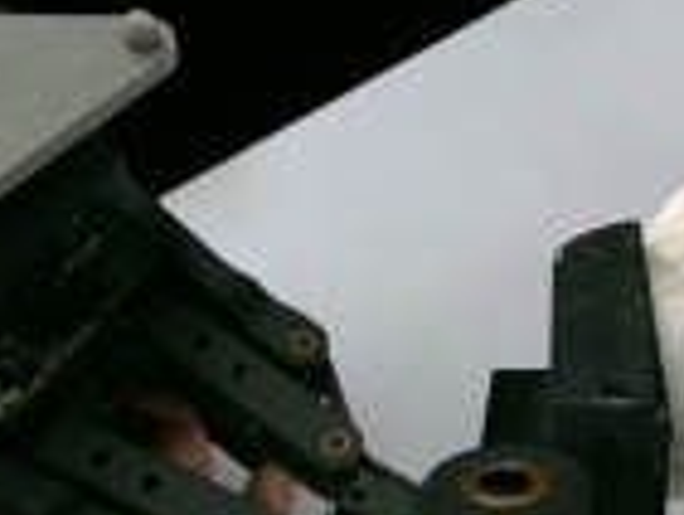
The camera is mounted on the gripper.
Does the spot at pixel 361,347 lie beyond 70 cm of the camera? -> No
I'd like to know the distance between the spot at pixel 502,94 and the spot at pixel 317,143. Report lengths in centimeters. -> approx 8.9 cm
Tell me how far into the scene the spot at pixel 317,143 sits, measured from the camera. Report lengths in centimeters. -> Around 47.1 cm.
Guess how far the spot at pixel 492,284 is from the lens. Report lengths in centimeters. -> The depth is 34.3 cm.
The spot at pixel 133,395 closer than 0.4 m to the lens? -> Yes
